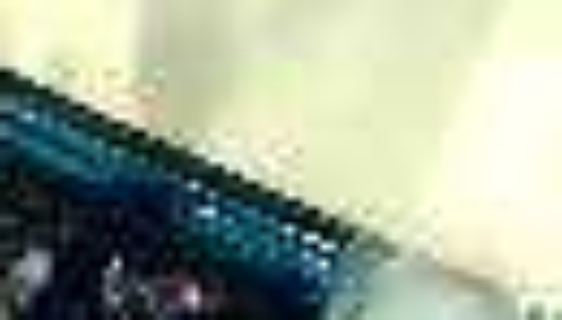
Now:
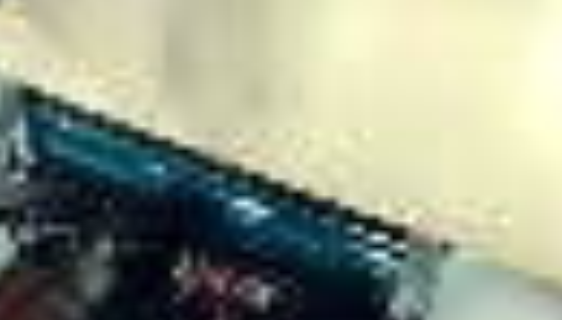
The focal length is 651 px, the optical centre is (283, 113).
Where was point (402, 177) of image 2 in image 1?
[351, 177]
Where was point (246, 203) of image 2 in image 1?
[192, 199]
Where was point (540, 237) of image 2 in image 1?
[473, 242]
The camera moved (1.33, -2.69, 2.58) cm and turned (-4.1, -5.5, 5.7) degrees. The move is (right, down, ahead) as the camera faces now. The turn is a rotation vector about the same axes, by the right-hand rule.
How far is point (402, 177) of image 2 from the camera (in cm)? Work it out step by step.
In image 1: (351, 177)
Lens distortion: small
Without the rotation = (351, 177) rotated by (4.1, 5.5, -5.7) degrees = (418, 121)
Parallax in y = 121 - 177 = -56 px
Pixels from centre = 121 - 113 = 8 px
Depth = (focal length * move down - pixels from centre * move ahead) / parallax = (651 * (-2.69) - 8 * 2.58) / (-56) = (-1751.19 - 20.64) / (-56) = -1771.83 / (-56) = 31.6 cm
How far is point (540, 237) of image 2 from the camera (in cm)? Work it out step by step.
In image 1: (473, 242)
Lens distortion: too large to triangulate
Estimated depth: about 29.5 cm
